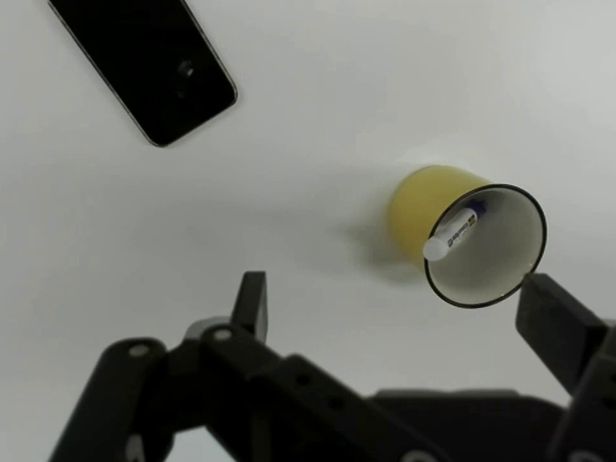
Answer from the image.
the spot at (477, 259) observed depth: 0.388 m
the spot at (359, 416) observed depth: 0.081 m
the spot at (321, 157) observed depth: 0.375 m
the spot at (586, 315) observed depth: 0.128 m
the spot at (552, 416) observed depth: 0.090 m
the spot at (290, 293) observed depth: 0.414 m
